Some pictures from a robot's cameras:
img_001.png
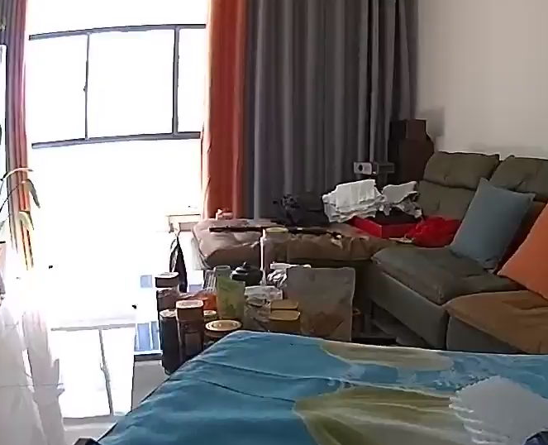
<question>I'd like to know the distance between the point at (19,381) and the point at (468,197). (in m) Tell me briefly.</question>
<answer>Roughly 2.38 m in a straight line.</answer>
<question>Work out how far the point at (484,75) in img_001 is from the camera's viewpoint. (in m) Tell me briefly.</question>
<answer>2.96 m.</answer>
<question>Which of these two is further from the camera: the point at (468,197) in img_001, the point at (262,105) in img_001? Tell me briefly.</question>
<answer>The point at (262,105) in img_001 sits farther back.</answer>
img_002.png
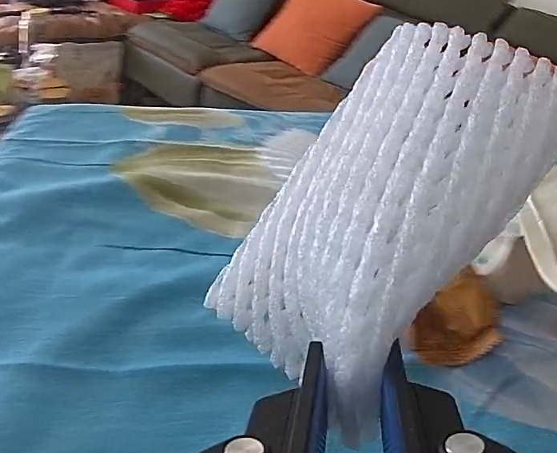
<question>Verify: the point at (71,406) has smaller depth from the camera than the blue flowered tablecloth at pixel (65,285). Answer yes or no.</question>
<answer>Yes</answer>
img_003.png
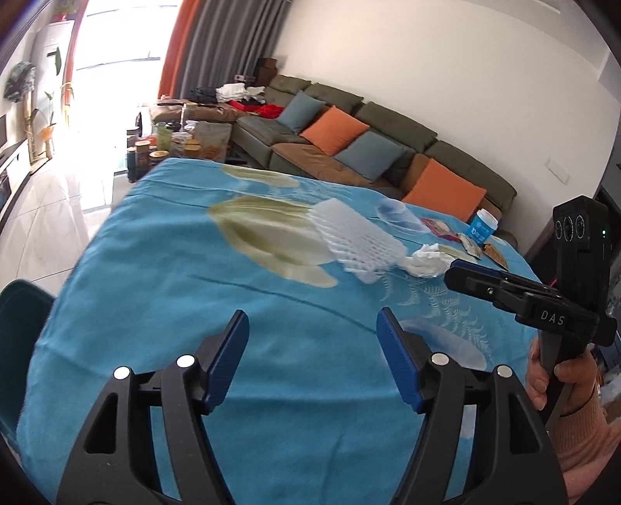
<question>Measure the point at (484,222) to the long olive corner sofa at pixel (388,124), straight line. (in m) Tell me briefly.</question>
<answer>~1.52 m</answer>
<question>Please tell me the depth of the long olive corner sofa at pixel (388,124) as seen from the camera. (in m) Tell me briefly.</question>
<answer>Close to 1.61 m.</answer>
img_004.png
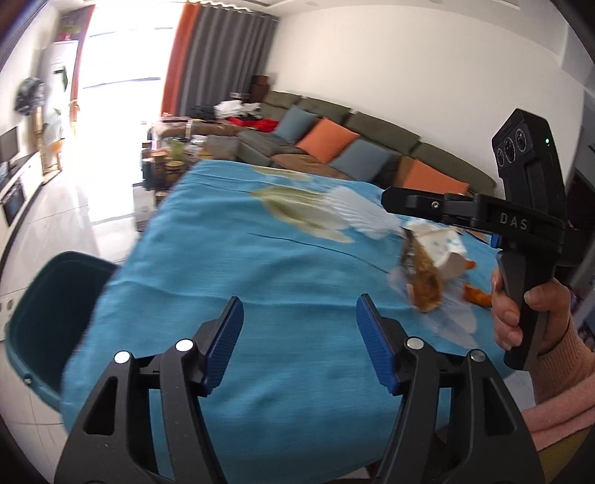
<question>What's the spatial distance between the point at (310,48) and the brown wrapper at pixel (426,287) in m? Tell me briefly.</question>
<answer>3.26 m or so.</answer>
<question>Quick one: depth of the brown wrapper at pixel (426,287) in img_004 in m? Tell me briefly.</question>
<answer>About 0.22 m.</answer>
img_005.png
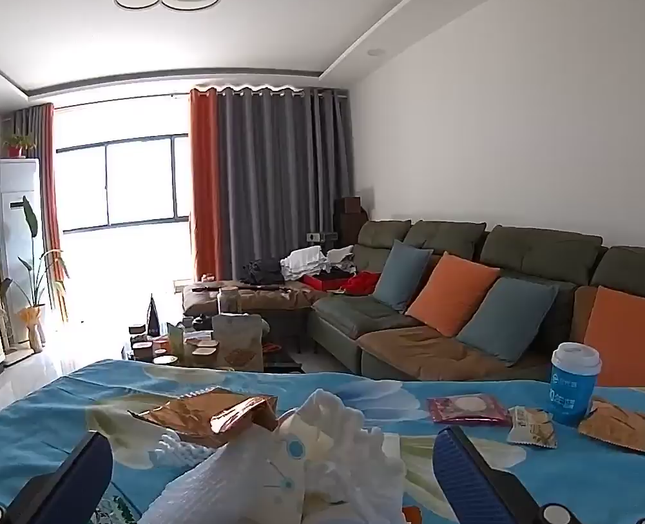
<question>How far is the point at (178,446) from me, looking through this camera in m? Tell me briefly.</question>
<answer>The point at (178,446) sits about 0.28 m away.</answer>
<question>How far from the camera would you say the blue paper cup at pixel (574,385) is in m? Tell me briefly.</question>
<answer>0.33 m.</answer>
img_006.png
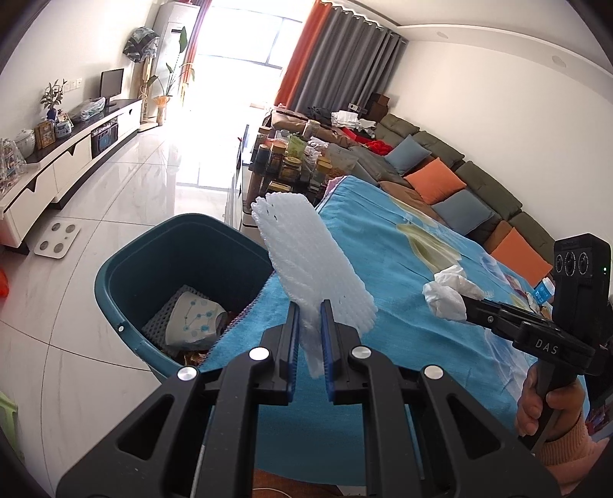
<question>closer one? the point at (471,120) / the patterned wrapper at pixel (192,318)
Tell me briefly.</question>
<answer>That would be the patterned wrapper at pixel (192,318).</answer>
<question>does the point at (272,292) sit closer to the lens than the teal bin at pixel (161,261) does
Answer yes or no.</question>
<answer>Yes</answer>
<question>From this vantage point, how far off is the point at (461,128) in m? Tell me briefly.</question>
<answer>The camera is 1.86 m from the point at (461,128).</answer>
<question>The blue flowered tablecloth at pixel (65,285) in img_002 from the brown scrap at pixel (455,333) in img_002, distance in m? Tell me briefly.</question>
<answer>0.22 m</answer>
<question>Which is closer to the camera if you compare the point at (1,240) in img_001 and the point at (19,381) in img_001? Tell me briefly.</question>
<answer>The point at (19,381) in img_001, it seems.</answer>
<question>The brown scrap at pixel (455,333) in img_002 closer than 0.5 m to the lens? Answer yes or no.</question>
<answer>Yes</answer>
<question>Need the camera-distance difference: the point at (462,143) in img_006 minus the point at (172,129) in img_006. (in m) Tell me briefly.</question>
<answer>That's about -0.38 m.</answer>
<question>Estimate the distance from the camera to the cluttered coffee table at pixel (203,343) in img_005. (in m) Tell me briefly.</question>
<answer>Its depth is about 1.20 m.</answer>
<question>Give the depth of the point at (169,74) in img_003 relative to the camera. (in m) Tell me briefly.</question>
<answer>Roughly 2.06 m.</answer>
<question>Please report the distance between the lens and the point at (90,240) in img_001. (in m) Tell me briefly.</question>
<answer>The point at (90,240) in img_001 sits about 3.82 m away.</answer>
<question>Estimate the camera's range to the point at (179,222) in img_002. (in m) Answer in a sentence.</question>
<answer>The camera is 0.32 m from the point at (179,222) in img_002.</answer>
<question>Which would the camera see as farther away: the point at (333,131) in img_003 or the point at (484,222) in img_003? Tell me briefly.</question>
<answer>The point at (333,131) in img_003 is farther.</answer>
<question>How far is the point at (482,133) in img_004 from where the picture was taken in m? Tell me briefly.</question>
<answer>That's 1.20 m.</answer>
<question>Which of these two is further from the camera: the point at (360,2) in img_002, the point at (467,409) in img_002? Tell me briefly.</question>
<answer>The more distant is the point at (360,2) in img_002.</answer>
